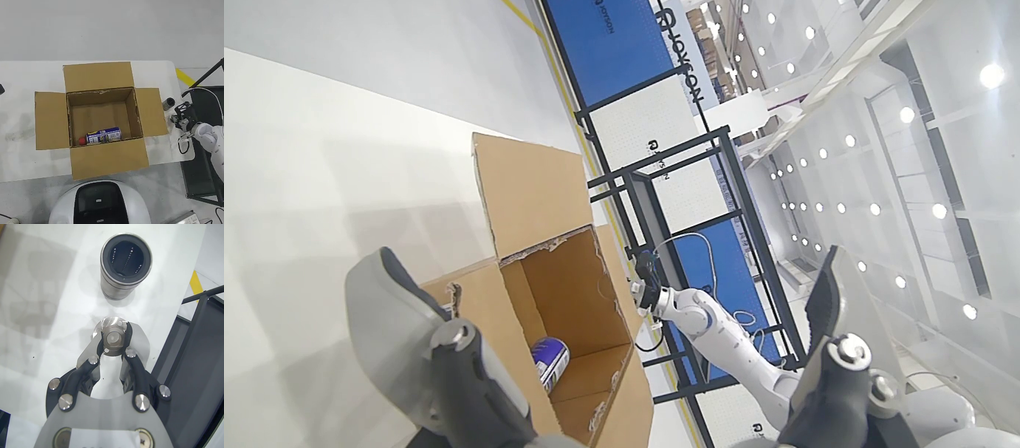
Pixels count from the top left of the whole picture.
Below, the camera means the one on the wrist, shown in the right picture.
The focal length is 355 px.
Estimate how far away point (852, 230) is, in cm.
610.2
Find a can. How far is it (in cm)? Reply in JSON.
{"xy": [549, 359], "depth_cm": 53.0}
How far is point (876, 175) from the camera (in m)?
5.357
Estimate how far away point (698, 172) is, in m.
3.286
